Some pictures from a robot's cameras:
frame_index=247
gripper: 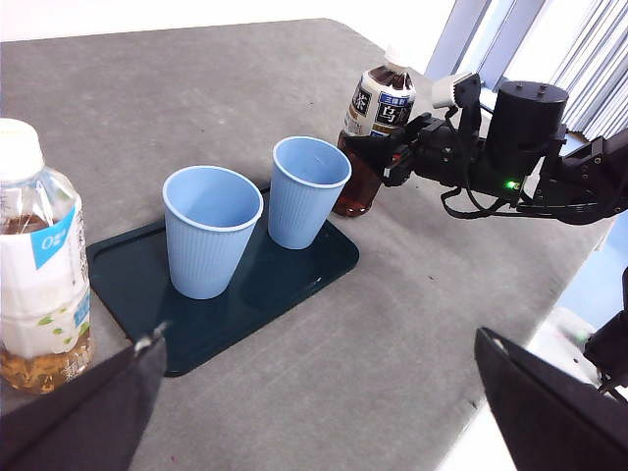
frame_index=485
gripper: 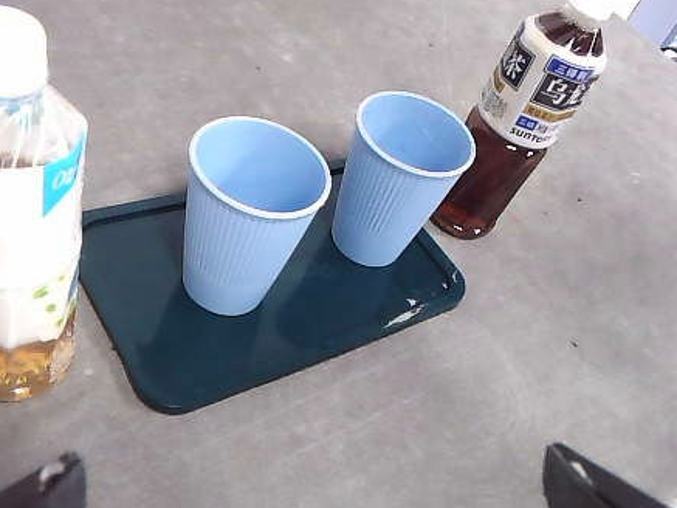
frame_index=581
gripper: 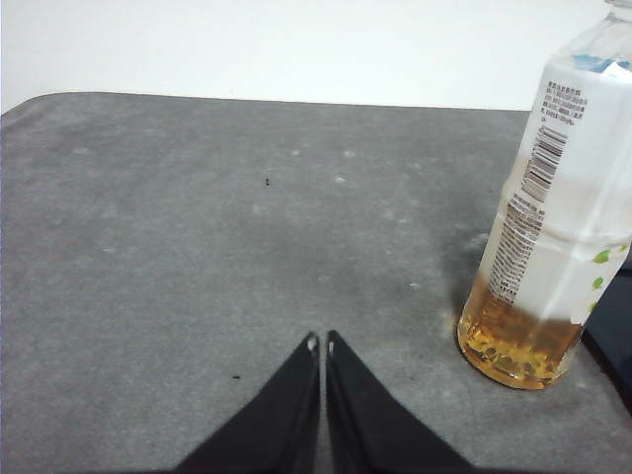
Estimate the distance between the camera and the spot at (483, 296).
9.8 inches
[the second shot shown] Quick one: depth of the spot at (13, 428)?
14.7 inches
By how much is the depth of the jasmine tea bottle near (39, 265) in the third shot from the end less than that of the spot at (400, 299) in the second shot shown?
11.1 inches
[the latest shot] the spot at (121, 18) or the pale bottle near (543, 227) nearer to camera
the pale bottle near (543, 227)
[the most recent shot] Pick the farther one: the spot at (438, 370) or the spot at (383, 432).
the spot at (438, 370)
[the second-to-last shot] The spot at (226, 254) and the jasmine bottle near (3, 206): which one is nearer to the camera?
the jasmine bottle near (3, 206)
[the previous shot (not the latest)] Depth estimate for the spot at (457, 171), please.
18.6 inches
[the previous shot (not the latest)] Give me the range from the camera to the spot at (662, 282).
25.6 inches
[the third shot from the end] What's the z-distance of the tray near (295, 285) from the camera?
19.0 inches
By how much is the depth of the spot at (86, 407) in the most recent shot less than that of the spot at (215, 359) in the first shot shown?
6.5 inches
